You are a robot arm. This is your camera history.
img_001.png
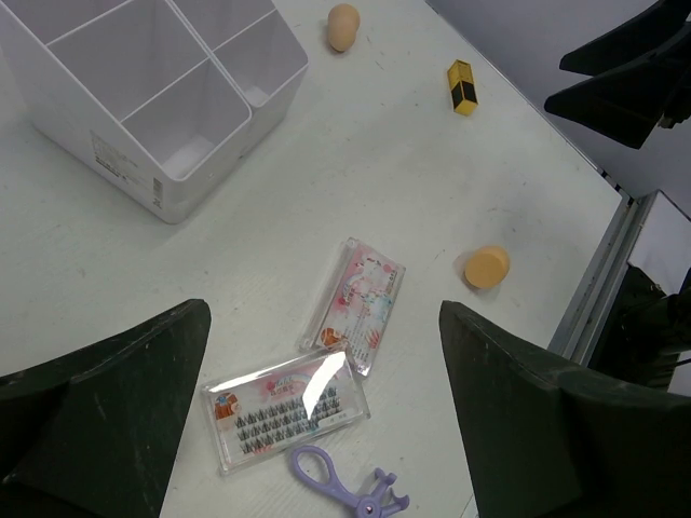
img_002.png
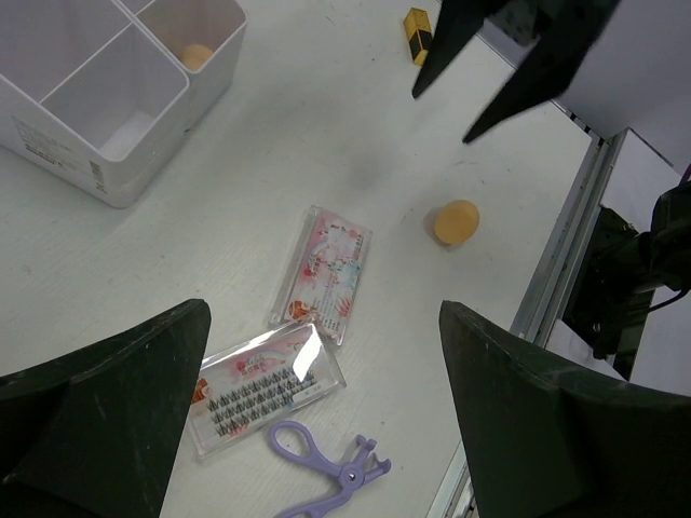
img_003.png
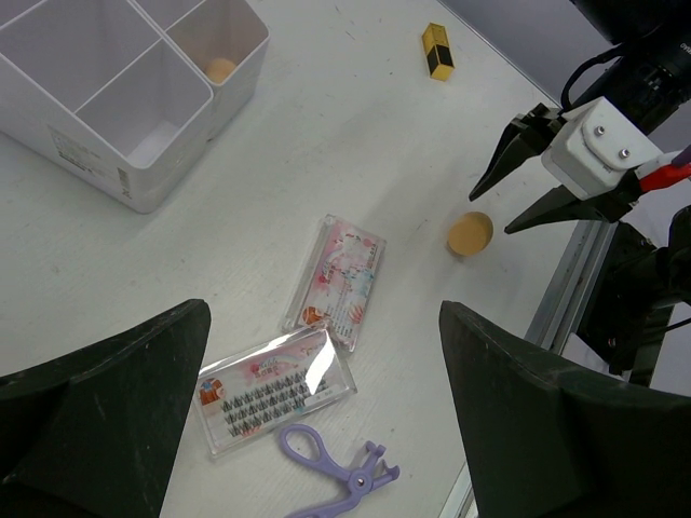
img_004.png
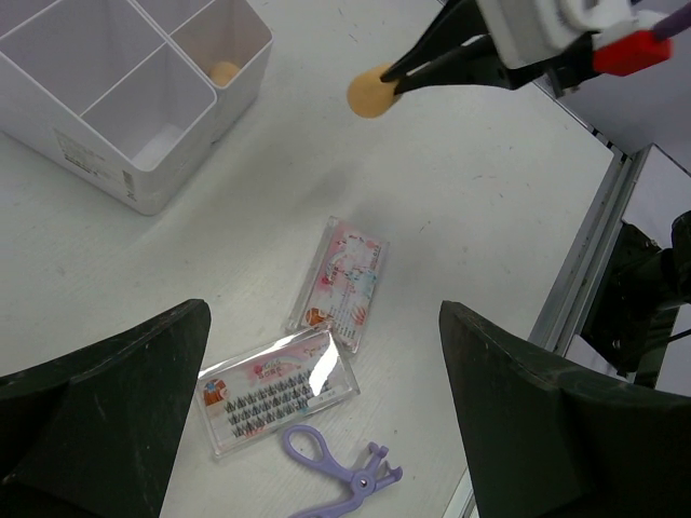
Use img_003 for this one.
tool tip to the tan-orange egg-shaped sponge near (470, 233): 31 cm
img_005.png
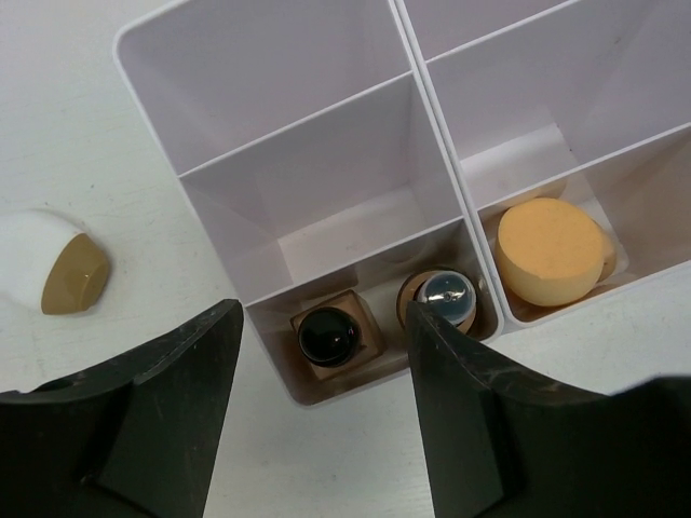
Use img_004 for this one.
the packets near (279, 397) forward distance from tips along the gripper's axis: 4 cm
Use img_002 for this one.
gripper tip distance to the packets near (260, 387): 19 cm
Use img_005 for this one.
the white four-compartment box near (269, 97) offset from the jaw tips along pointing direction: 10 cm
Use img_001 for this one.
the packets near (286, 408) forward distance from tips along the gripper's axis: 4 cm
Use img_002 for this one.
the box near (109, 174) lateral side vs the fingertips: left
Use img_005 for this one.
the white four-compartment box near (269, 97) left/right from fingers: 3 cm to the left
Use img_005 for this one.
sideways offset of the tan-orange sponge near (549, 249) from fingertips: 9 cm to the right
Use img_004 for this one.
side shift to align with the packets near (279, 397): 4 cm to the left
